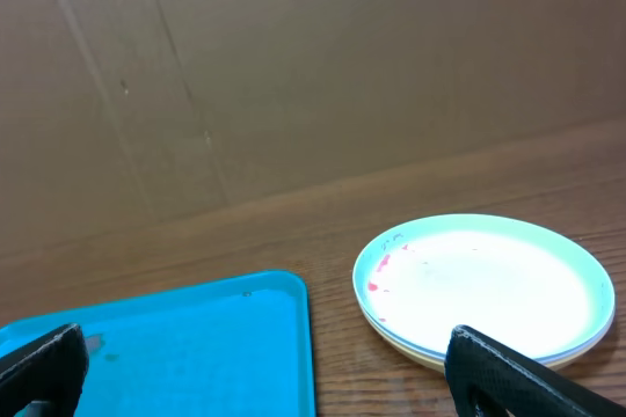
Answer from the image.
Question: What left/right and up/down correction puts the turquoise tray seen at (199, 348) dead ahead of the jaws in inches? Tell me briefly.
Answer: About 2.5 inches to the left and 8.0 inches down.

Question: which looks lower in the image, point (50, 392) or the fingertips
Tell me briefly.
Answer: In the image, point (50, 392) appears lower than the fingertips.

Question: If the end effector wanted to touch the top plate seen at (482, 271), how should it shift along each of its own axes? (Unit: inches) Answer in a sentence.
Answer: It's 7.8 inches to the right, 4.9 inches down and 8.5 inches forward.

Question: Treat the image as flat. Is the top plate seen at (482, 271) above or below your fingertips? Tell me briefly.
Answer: In the image, the top plate seen at (482, 271) is above the fingertips.

